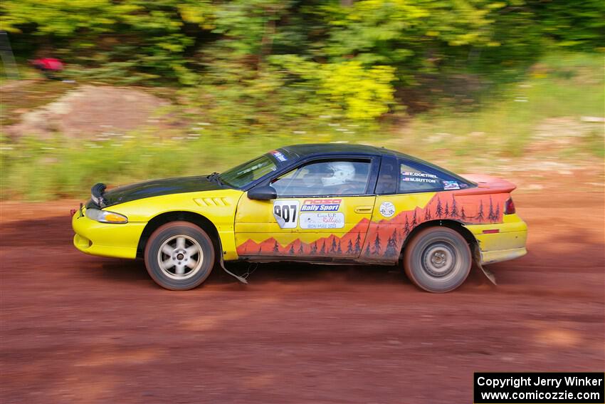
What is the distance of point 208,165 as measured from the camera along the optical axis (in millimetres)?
11164

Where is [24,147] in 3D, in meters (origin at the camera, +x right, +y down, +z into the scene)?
(-4.89, -0.95, 10.89)

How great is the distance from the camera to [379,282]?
6.87m

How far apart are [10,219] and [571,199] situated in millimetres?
8760

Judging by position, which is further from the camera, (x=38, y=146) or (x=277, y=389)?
(x=38, y=146)

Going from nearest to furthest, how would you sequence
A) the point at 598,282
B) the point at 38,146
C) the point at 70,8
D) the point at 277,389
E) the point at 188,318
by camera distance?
1. the point at 277,389
2. the point at 188,318
3. the point at 598,282
4. the point at 38,146
5. the point at 70,8

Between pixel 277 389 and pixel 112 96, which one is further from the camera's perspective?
pixel 112 96

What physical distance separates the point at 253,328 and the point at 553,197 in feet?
22.5

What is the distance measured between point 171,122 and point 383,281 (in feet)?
23.4

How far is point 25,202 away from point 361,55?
7.30 meters

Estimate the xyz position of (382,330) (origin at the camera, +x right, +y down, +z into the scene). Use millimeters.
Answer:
(719, 1157, 5555)

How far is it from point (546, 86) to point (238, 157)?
310 inches

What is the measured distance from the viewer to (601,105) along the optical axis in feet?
45.4

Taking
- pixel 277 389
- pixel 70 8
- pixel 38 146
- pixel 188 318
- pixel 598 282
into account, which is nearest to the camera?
pixel 277 389

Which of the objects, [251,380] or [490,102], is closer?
[251,380]

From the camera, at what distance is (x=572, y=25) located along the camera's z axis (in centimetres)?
1661

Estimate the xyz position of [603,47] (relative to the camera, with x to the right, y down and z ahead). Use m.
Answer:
(7.91, -4.06, 16.28)

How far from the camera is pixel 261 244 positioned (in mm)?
6258

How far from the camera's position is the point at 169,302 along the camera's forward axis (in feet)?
19.5

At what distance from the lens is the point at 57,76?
524 inches

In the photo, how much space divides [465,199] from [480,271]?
121 cm

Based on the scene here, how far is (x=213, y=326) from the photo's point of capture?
545 cm

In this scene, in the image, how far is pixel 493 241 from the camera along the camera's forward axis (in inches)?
258
